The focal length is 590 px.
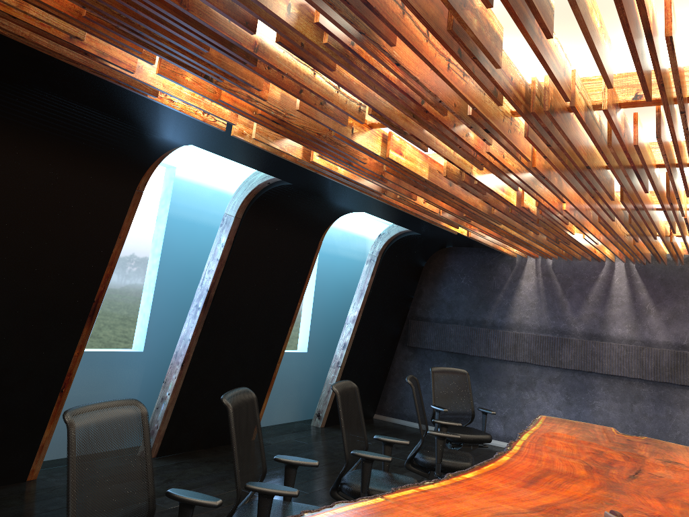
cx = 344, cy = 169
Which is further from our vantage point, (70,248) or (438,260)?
(438,260)

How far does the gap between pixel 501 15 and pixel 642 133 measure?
1.18 metres

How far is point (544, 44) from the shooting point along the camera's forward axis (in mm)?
2537

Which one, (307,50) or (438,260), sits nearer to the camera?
(307,50)

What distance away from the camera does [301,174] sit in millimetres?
5836

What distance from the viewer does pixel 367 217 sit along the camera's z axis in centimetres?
1135

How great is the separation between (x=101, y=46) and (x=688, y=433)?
8.71 meters

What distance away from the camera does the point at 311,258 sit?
7835 millimetres

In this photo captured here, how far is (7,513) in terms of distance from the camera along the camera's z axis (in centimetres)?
447

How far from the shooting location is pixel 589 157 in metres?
4.07

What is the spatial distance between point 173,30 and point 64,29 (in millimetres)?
586

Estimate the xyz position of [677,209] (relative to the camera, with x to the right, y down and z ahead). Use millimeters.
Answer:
(3035, 362, 5371)

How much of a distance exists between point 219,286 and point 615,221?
172 inches

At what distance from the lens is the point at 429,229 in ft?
27.7

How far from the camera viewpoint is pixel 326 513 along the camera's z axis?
2.84 metres

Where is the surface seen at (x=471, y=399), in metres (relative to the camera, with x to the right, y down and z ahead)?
(1.56, 2.82, 7.26)

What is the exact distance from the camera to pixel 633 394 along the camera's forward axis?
838cm

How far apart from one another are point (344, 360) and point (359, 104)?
21.1ft

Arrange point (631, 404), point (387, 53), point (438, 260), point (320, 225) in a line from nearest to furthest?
point (387, 53), point (320, 225), point (631, 404), point (438, 260)

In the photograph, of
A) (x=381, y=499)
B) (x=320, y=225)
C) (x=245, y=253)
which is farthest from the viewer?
(x=320, y=225)

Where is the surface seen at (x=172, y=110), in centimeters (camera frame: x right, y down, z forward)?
(-124, -43, 426)

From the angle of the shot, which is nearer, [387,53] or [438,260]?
[387,53]

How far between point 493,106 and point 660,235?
12.9 feet
